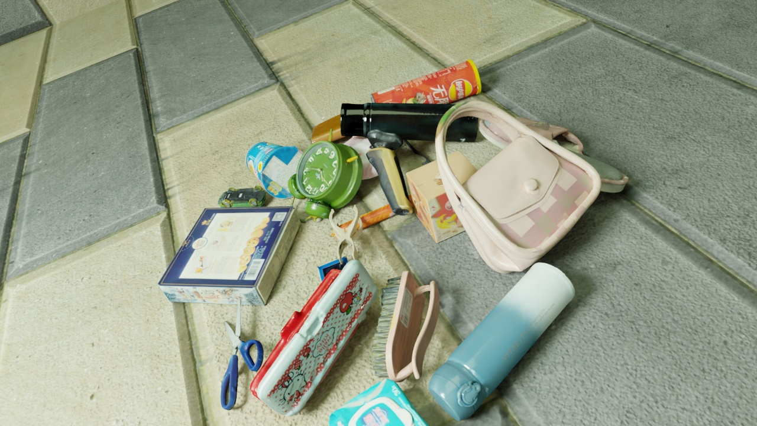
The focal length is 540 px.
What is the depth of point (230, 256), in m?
0.874
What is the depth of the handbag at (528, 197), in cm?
75.4
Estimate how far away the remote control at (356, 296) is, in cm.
79.1
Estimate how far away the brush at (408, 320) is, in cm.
69.3
